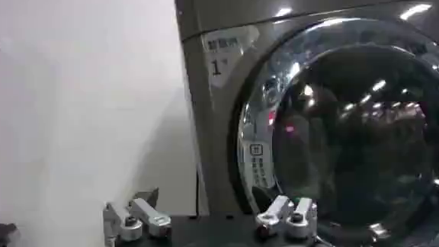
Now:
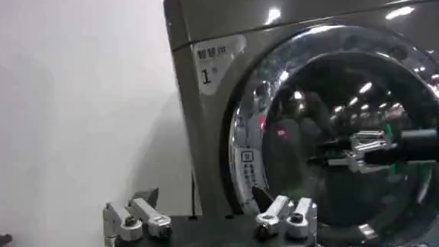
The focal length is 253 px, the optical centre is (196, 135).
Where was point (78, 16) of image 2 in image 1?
[86, 8]
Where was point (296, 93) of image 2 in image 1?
[307, 88]
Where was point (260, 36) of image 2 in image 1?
[271, 28]
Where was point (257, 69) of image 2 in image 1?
[267, 62]
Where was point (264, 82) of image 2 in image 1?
[276, 75]
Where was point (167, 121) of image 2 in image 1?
[173, 115]
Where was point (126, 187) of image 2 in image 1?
[129, 183]
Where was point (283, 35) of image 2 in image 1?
[295, 27]
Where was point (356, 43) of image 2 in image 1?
[372, 36]
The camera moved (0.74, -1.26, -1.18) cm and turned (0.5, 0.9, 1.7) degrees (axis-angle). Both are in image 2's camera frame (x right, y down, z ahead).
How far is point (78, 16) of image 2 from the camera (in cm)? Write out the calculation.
Match in image 1: (86, 8)
Lens distortion: small
Without the rotation = (86, 8) rotated by (-0.5, -0.9, -1.7) degrees = (78, 13)
Parallax in y = 13 - 16 = -3 px, too small to triangulate
Depth ≈ 138.4 cm
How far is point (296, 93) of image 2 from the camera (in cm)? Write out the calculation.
Match in image 1: (307, 88)
Lens distortion: small
Without the rotation = (307, 88) rotated by (-0.5, -0.9, -1.7) degrees = (301, 87)
Parallax in y = 87 - 93 = -6 px, too small to triangulate
Depth ≈ 56.7 cm
